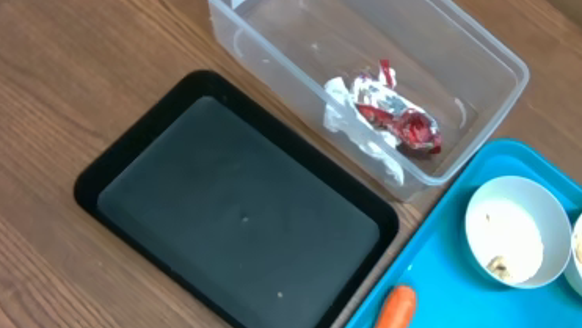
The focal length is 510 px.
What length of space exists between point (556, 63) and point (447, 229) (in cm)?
29.1

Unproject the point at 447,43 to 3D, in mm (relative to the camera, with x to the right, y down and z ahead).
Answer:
(179, -138, 569)

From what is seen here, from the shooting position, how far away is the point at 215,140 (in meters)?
0.563

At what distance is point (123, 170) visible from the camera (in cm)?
54.3

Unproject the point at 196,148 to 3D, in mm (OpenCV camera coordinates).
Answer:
(-97, -16, 559)

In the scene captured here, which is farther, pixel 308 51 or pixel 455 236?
pixel 308 51

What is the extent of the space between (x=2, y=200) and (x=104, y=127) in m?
0.115

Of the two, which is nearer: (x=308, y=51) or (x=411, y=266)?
(x=411, y=266)

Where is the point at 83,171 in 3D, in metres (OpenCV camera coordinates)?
(-0.203, 0.009, 0.537)

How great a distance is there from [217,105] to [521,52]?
0.397 metres

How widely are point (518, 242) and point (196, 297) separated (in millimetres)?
342

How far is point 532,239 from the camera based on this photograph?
1.745 ft

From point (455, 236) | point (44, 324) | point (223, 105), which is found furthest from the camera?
point (223, 105)

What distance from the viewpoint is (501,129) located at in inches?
23.56

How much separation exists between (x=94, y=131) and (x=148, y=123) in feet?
0.179

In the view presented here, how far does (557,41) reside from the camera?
657 mm

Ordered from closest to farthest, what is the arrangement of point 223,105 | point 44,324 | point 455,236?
point 44,324, point 455,236, point 223,105

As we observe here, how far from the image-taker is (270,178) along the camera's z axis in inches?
21.72

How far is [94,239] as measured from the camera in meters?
0.517

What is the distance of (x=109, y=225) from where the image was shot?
0.521m

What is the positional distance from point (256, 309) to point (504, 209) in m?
0.290

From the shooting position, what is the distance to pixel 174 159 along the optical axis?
0.552m

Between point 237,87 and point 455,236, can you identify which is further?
point 237,87
